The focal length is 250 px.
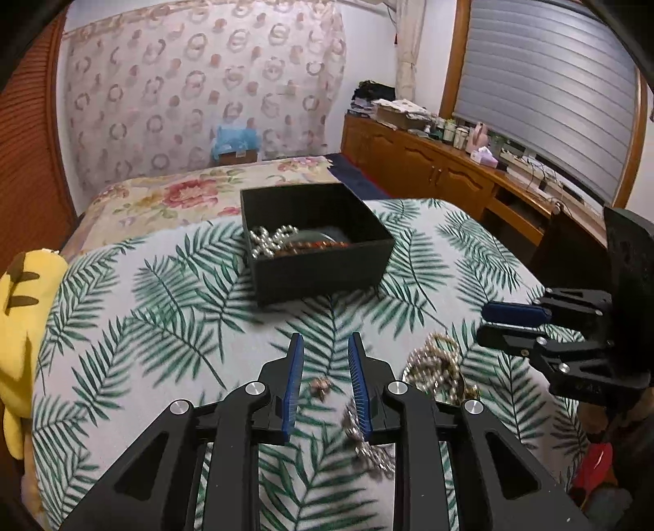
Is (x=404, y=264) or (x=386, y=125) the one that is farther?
(x=386, y=125)

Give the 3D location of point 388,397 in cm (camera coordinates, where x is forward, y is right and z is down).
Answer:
(7.4, 2.1, 3.9)

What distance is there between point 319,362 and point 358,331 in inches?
1.83

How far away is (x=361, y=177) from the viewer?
1.238 m

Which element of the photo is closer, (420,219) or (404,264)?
(404,264)

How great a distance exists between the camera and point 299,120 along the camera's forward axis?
1.800 meters

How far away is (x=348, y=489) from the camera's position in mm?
119

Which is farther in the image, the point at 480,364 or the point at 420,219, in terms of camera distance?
the point at 420,219

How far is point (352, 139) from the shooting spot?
6.497ft

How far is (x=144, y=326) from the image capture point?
18.3cm

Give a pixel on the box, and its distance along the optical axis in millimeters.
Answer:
(323, 270), 213 millimeters

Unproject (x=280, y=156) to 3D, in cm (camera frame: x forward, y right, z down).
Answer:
(195.2, -39.3, -103.9)

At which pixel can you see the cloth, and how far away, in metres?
[172, 311], 0.202 metres

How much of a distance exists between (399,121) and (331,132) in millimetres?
754

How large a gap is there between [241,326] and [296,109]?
209.3 cm

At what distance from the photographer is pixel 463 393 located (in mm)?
166

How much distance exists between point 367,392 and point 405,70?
234.0 cm

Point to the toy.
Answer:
(21, 327)

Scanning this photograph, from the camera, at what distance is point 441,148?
1.261m

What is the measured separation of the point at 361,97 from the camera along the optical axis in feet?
5.769
